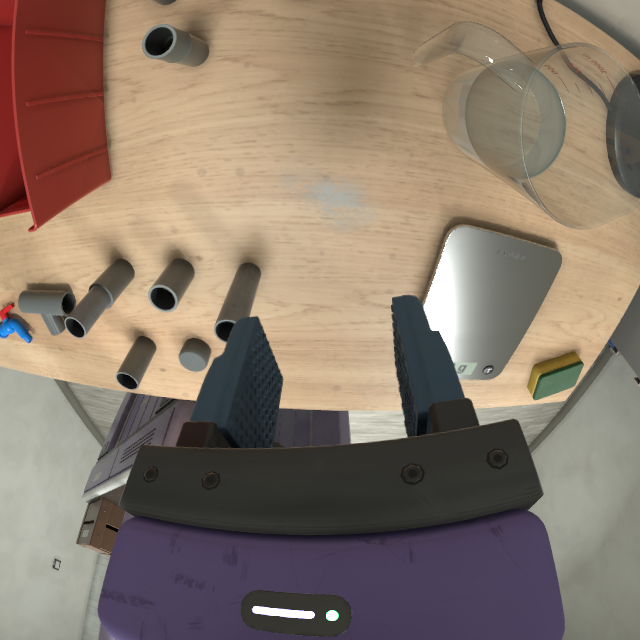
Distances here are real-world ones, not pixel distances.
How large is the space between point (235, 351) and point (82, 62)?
29.8cm

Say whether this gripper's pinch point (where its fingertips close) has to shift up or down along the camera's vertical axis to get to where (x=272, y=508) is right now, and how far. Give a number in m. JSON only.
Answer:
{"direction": "down", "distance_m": 0.028}

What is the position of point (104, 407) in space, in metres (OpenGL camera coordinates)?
(-1.617, -0.656, -1.963)

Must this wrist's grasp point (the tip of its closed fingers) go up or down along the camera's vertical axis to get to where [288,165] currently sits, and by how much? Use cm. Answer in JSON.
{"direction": "up", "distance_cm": 15.1}

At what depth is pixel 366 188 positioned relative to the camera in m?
0.28

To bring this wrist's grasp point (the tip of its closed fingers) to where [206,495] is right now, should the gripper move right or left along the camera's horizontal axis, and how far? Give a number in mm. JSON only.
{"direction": "left", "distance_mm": 29}

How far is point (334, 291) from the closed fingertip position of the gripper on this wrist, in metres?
0.23

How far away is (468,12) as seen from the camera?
0.552 feet

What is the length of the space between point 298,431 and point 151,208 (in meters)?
0.97

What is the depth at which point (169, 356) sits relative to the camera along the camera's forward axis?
41.9 centimetres

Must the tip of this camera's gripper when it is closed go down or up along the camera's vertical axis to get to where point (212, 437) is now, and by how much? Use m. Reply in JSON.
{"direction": "down", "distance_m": 0.023}

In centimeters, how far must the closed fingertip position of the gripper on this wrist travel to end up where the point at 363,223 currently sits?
20.8

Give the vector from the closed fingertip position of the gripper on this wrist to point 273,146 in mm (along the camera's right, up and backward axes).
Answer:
(-47, 166, -127)

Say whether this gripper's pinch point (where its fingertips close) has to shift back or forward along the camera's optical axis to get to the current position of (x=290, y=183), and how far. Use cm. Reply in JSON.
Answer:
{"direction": "forward", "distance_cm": 15.0}

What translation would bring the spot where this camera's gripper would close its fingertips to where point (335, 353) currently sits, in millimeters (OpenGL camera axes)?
(15, -34, -283)

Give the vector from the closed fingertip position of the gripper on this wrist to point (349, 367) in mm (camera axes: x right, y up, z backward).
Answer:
(35, -55, -300)

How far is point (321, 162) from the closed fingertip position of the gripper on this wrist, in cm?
20.6

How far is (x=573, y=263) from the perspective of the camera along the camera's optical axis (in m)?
0.33

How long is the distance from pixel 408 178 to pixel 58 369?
632mm

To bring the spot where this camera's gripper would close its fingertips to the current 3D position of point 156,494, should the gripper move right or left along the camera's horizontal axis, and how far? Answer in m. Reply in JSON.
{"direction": "left", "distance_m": 0.043}
